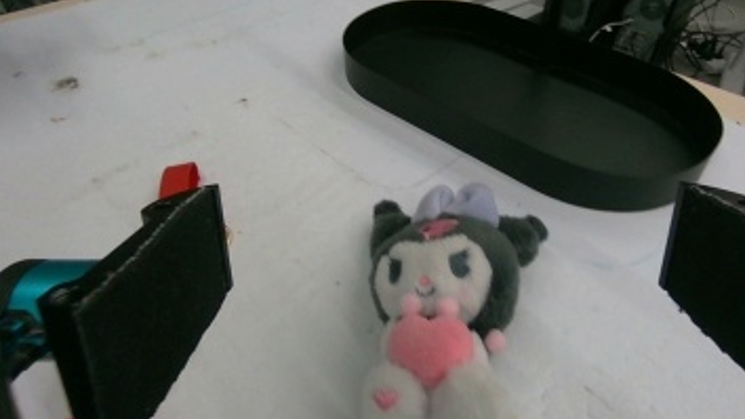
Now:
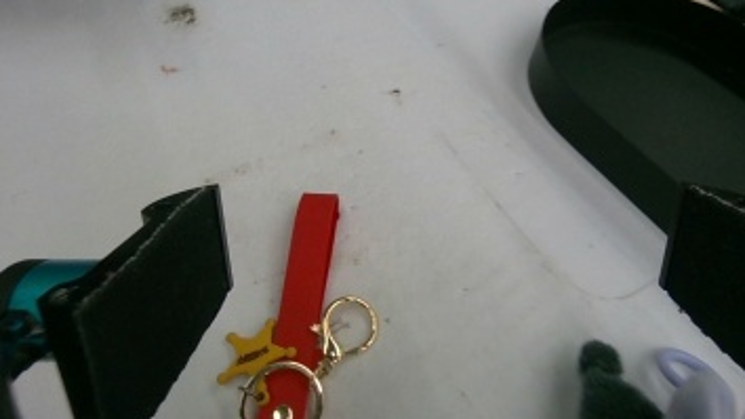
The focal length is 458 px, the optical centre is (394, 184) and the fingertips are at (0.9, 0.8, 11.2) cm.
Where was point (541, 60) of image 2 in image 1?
[348, 59]
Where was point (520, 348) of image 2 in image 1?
[339, 227]
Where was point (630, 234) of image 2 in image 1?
[422, 149]
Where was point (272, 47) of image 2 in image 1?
[143, 91]
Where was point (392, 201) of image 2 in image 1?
[242, 164]
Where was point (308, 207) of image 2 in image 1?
[170, 175]
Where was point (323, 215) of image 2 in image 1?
[182, 177]
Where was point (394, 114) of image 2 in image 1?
[242, 114]
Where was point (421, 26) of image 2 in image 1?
[263, 57]
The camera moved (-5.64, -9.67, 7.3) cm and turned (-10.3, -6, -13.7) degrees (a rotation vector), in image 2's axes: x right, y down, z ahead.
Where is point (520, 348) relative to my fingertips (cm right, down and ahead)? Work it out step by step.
In image 1: (339, 227)
Lens distortion: small
With the camera's turn undone = (339, 227) rotated by (10.3, 6, 13.7) degrees = (388, 137)
Disparity in y = 137 - 348 = -211 px
Pixels from centre = 137 - 184 = -47 px
Depth = (focal length * move down - pixels from centre * move ahead) / disparity = (458 * (-9.67) - (-47) * 7.3) / (-211) = (-4428.86 - (-343.1)) / (-211) = -4085.76 / (-211) = 19.4 cm
Right of the camera = (x - centre x) * depth / focal length = (520 - 394) * 19.4 / 458 = 5.3 cm
Down from the camera = (y - centre y) * depth / focal length = (348 - 184) * 19.4 / 458 = 6.9 cm
Offset = (right, down, depth) - fingertips = (5.3, 6.9, 19.4) - (0.9, 0.8, 11.2) = (4.4, 6.1, 8.2) cm
Would the fingertips close on that exact spot? no
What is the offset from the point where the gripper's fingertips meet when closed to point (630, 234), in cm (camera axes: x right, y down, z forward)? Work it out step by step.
In image 1: (422, 149)
Lens distortion: small
With the camera's turn undone = (422, 149) rotated by (10.3, 6, 13.7) degrees = (490, 78)
Disparity in y = 78 - 234 = -156 px
Pixels from centre = 78 - 184 = -106 px
Depth = (focal length * move down - pixels from centre * move ahead) / disparity = (458 * (-9.67) - (-106) * 7.3) / (-156) = (-4428.86 - (-773.8)) / (-156) = -3655.06 / (-156) = 23.4 cm
Right of the camera = (x - centre x) * depth / focal length = (630 - 394) * 23.4 / 458 = 12.1 cm
Down from the camera = (y - centre y) * depth / focal length = (234 - 184) * 23.4 / 458 = 2.6 cm
Offset = (right, down, depth) - fingertips = (12.1, 2.6, 23.4) - (0.9, 0.8, 11.2) = (11.2, 1.8, 12.2) cm
Would the fingertips close on that exact spot? no
